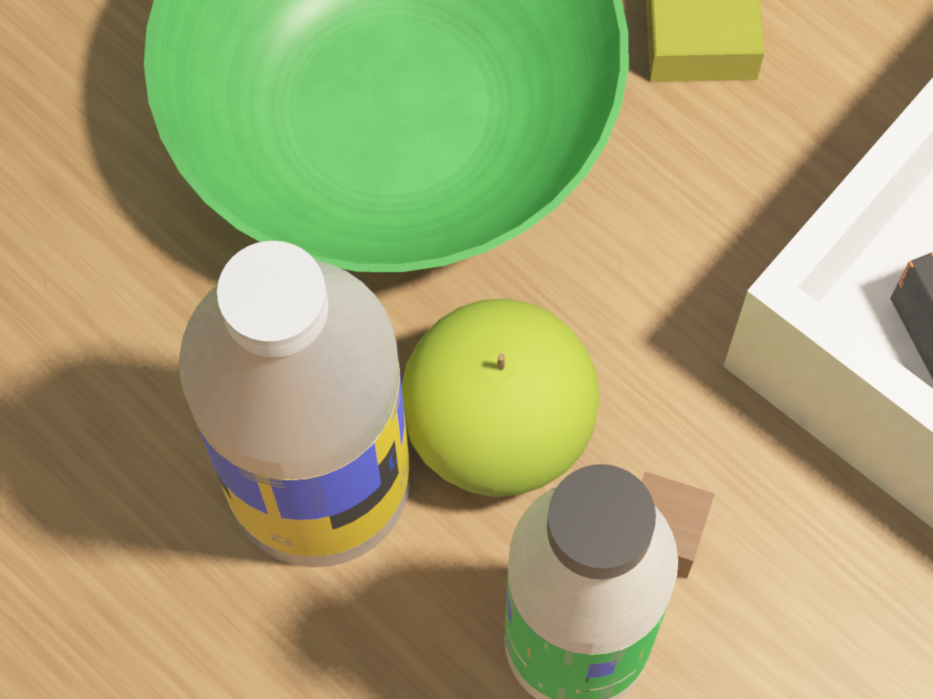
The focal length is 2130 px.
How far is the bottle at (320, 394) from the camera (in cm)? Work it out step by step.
Real span ≈ 6.4 cm
Edge pixels: (204, 441), (398, 364)
Span in pixels = √((398 − 204)² + (441 − 364)²) = 209 px
Depth = focal length × real span / span in pixels = 2130 × 6.4 / 209 = 65.2 cm
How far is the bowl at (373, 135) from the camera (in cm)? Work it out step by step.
Real span ≈ 16.0 cm
Edge pixels: (159, 135), (609, 135)
Span in pixels = 609 − 159 = 450 px
Depth = focal length × real span / span in pixels = 2130 × 16.0 / 450 = 75.7 cm
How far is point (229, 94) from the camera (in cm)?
79.9
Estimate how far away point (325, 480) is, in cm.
65.5
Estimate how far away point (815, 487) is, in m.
0.76
